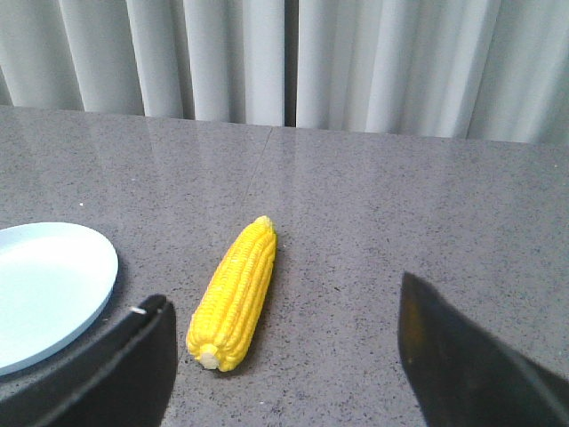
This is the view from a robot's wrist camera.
the plate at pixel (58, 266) distance (gripper tips): 397 millimeters
the corn forward distance from tips along the tool axis: 186 millimeters
the corn side relative to gripper (left/right): left
